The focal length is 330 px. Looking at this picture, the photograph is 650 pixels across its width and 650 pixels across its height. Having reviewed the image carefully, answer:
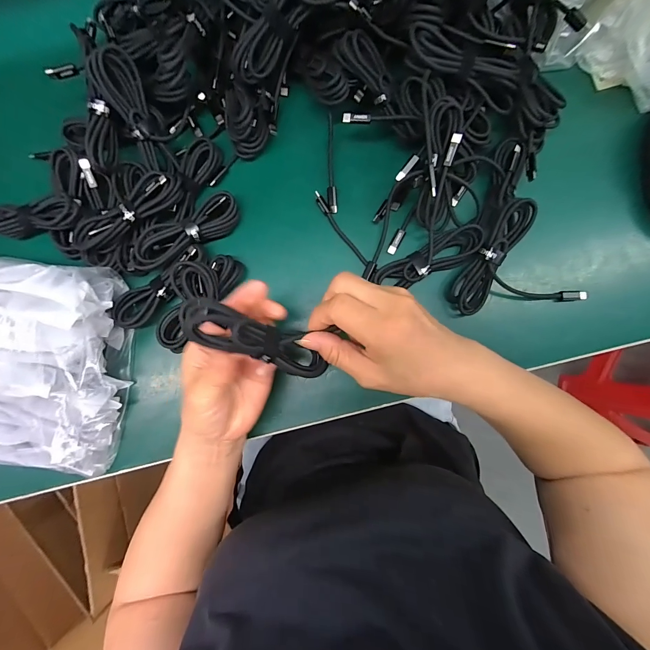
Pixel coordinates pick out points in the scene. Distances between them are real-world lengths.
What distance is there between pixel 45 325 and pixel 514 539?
0.390 metres

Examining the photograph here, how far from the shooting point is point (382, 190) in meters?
0.339

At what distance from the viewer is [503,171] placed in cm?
32.1

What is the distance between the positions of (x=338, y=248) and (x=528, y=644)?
0.333m

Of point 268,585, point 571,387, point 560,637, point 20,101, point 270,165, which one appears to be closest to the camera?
point 560,637

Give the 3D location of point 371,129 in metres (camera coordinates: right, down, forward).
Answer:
(0.047, -0.196, 0.329)

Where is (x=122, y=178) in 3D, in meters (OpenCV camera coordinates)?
(-0.209, -0.151, 0.338)

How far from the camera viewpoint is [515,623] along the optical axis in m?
0.176

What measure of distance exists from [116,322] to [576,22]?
51.7 centimetres

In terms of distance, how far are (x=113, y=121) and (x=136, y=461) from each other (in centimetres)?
34.7

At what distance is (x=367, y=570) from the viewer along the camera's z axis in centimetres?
21.7

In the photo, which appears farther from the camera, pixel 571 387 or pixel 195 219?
pixel 571 387

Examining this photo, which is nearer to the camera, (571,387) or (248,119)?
(248,119)

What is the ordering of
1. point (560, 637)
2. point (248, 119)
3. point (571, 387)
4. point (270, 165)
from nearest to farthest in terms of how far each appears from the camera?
1. point (560, 637)
2. point (248, 119)
3. point (270, 165)
4. point (571, 387)

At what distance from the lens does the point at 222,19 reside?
309mm

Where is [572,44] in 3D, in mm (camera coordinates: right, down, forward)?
(247, -281, 328)

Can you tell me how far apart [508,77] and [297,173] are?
215mm

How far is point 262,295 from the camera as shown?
251 millimetres

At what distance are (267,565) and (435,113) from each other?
1.270 ft

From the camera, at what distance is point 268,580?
229 mm

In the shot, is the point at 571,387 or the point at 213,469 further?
the point at 571,387

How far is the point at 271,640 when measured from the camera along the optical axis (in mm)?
202

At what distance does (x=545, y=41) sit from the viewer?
12.71 inches
